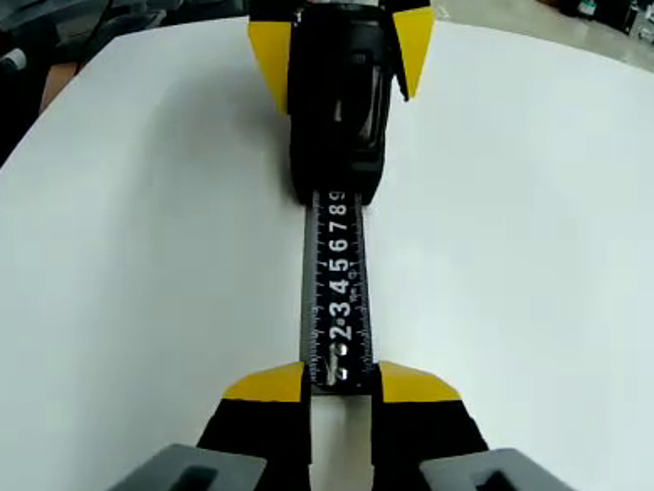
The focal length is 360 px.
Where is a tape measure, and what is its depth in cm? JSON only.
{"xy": [338, 359], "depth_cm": 11.9}
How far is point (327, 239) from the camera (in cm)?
15.1
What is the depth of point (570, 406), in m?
0.115
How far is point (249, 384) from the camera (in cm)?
8.5
